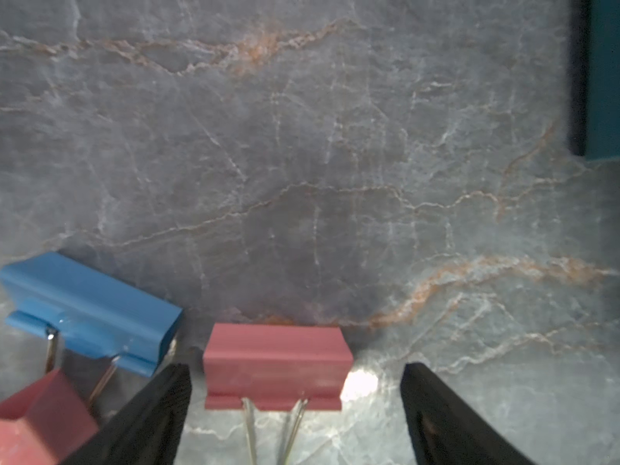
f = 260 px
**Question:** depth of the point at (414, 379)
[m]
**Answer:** 0.088

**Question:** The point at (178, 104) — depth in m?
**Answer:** 0.092

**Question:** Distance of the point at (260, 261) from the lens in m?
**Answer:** 0.103

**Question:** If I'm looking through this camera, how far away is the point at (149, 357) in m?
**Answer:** 0.089

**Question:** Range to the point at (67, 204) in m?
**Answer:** 0.088

